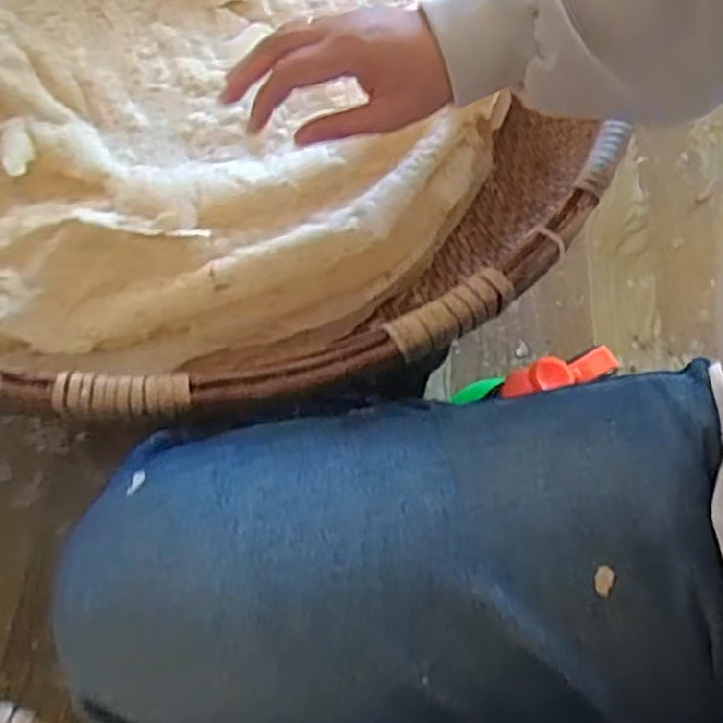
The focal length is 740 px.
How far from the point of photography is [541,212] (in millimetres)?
596

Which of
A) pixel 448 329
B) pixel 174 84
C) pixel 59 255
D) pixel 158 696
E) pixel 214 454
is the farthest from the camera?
pixel 174 84

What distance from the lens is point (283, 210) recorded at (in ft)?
1.657

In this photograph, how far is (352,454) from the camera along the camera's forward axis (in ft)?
1.254

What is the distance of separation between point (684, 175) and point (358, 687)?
881mm

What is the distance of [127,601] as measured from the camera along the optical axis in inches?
13.62

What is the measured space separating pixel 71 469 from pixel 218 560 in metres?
0.548

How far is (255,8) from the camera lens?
59.6 cm

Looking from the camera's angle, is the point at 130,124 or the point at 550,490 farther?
the point at 130,124

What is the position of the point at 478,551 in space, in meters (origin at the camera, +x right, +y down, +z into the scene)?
(0.055, 0.088, 0.364)

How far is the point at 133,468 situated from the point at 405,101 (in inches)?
10.01

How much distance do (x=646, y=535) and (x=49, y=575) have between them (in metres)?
0.647

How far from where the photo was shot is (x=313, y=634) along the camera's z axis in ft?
1.134

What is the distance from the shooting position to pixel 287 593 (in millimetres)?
346

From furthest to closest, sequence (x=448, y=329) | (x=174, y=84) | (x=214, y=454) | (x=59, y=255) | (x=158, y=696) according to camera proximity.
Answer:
(x=174, y=84)
(x=59, y=255)
(x=448, y=329)
(x=214, y=454)
(x=158, y=696)

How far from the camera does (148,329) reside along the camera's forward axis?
0.511 metres

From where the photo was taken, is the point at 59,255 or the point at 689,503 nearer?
the point at 689,503

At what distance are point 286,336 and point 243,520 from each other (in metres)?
0.210

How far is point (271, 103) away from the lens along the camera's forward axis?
16.71 inches

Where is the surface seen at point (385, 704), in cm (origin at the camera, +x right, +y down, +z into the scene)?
(1.1, 15.1, 35.5)

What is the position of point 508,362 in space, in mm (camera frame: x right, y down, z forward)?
(179, -1, 910)

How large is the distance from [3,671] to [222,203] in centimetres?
55.1

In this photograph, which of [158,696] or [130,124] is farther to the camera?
[130,124]
